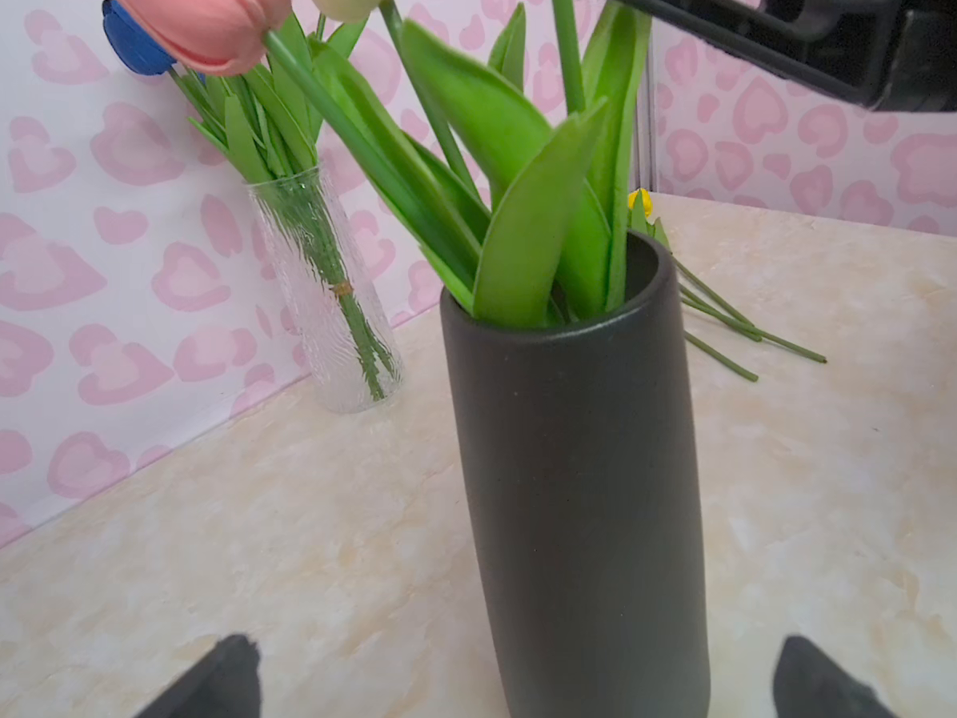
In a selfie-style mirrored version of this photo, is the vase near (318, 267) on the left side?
no

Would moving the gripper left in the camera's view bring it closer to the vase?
yes

